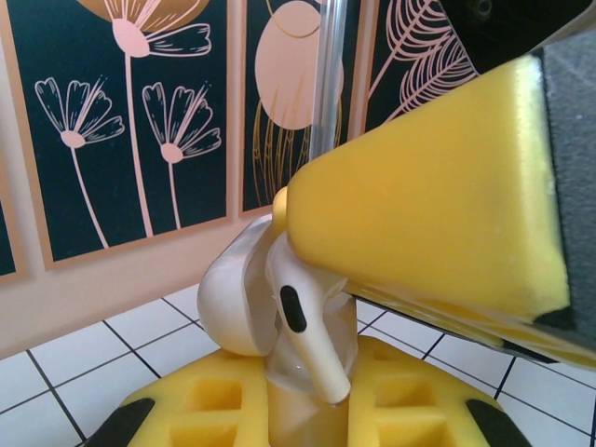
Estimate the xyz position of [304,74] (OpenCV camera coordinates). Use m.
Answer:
(0.019, -0.327, 0.798)

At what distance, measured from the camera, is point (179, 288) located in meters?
0.683

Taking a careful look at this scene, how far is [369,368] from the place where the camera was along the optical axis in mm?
72

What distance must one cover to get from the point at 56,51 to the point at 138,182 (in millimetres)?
198

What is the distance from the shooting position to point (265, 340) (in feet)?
0.243

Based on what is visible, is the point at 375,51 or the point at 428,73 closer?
the point at 428,73

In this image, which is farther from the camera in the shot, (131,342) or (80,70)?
(131,342)

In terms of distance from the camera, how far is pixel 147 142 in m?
0.565

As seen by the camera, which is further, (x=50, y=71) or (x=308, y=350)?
(x=50, y=71)

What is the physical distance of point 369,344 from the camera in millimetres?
83

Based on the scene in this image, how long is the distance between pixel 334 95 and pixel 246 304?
829 millimetres

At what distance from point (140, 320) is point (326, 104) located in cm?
59.3

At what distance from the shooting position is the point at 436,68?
2.280 ft

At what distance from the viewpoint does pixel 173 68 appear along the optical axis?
56.5 cm

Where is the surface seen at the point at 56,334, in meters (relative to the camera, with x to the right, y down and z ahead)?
(-0.350, 0.159, 0.532)

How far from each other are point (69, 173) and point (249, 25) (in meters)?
0.396

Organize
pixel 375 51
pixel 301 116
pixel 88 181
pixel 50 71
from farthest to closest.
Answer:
pixel 301 116
pixel 375 51
pixel 88 181
pixel 50 71

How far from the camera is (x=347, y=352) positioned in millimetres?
75

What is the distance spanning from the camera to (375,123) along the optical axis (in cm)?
79.7

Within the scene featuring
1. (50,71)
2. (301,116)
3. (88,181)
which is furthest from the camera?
(301,116)

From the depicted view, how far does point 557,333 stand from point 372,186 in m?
0.030

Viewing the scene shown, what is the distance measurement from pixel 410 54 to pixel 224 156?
41.3 cm

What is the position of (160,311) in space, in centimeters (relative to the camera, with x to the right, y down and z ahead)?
(-22.3, 14.1, 60.3)
